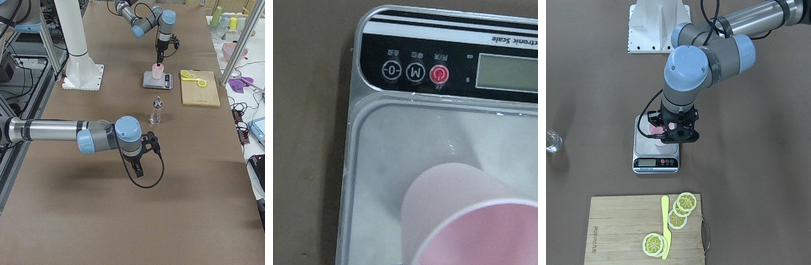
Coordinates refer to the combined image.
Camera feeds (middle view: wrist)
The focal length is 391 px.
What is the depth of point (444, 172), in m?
0.215
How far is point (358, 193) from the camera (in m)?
0.226
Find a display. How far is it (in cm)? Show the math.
Pixel: (519, 72)
Endpoints: (518, 91), (521, 57)
Apparent size = √((521 − 518)² + (91 − 57)²) = 34 px
Physical size ≈ 2.1 cm
Depth = focal length × physical size ÷ apparent size = 391 × 2.1 ÷ 34 = 24.2 cm
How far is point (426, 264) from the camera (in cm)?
22.2
